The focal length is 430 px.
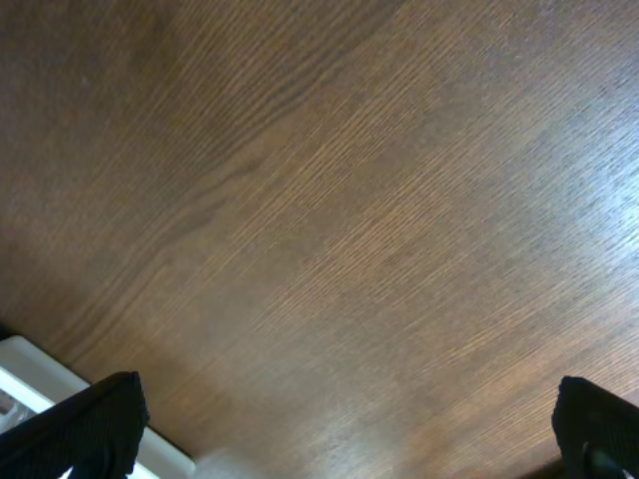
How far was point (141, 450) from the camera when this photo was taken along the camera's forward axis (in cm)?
34.8

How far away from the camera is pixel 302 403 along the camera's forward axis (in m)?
0.336

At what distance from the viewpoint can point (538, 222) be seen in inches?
9.83

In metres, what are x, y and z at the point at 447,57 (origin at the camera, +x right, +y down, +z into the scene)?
(0.068, -0.096, 0.224)

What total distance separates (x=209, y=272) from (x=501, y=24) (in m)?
0.231

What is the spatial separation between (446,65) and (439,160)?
0.167 ft

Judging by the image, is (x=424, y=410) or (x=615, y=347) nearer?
(x=615, y=347)

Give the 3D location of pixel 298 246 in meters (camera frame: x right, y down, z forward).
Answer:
(-0.013, 0.005, 0.283)

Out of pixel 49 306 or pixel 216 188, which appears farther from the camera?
pixel 49 306

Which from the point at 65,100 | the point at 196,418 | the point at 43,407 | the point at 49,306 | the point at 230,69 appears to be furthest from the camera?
the point at 196,418

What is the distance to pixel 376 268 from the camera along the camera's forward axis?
0.917 ft

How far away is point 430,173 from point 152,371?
0.263 metres

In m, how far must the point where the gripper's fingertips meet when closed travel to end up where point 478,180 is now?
0.188

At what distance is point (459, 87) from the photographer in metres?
0.228

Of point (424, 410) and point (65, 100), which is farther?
point (424, 410)

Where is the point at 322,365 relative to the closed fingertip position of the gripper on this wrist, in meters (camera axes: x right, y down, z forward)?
(-0.003, 0.058, 0.224)

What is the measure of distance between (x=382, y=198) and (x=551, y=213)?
0.328 ft

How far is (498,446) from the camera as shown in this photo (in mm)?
322

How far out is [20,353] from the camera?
0.342m

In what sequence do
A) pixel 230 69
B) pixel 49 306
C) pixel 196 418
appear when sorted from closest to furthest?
pixel 230 69 → pixel 49 306 → pixel 196 418

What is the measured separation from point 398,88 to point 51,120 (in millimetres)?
215

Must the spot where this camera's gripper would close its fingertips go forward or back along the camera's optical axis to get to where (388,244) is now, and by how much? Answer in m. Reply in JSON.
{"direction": "forward", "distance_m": 0.177}

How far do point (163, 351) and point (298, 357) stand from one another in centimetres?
10.7

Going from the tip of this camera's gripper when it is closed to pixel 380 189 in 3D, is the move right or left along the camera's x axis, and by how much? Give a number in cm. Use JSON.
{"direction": "right", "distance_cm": 3.1}

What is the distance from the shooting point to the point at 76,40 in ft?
0.835

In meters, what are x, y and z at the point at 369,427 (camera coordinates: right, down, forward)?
(0.040, 0.147, 0.335)

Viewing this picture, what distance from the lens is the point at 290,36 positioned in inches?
9.19
